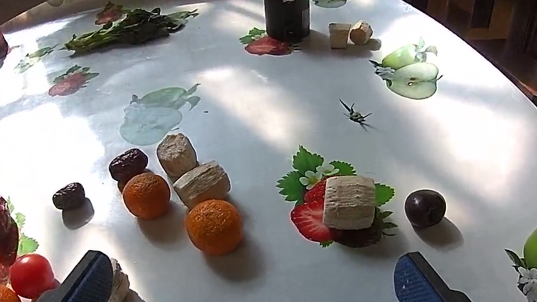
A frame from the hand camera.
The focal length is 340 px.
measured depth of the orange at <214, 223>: 0.189 m
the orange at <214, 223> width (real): 0.033 m
